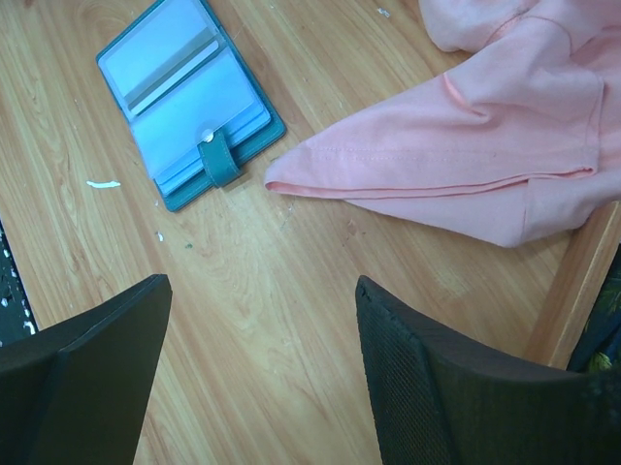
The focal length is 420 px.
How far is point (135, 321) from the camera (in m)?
0.114
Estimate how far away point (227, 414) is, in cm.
27.7
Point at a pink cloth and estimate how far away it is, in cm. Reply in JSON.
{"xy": [542, 133], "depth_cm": 22.4}
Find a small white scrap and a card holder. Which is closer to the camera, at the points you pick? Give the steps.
Small white scrap: pixel (114, 183), depth ≈ 33.0 cm
Card holder: pixel (194, 104), depth ≈ 29.6 cm
Comparison: 29.6 < 33.0
Closer to the camera: card holder
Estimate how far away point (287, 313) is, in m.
0.271
